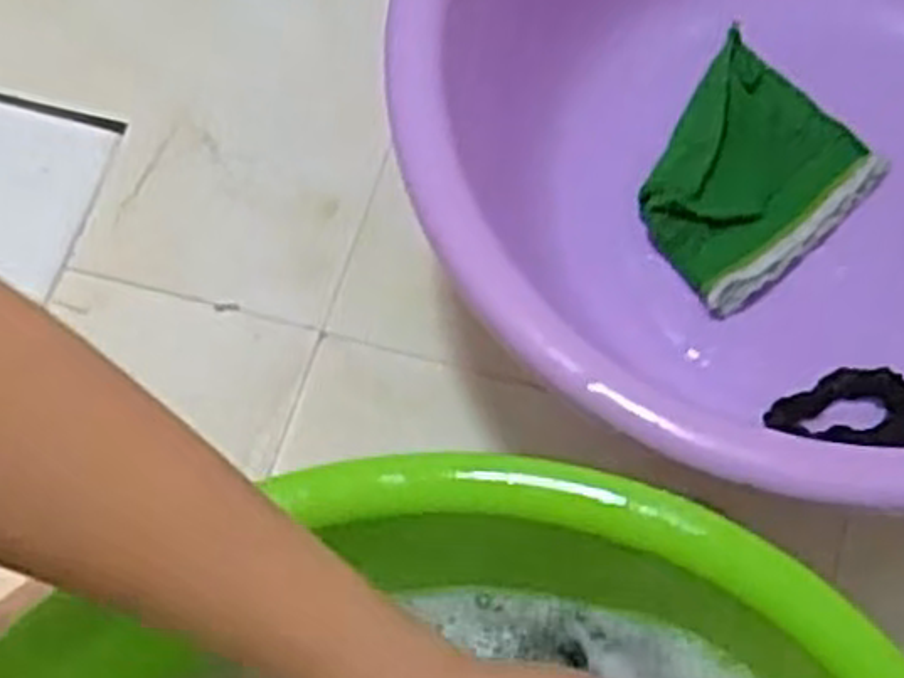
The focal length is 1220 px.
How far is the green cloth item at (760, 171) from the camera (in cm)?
68.6
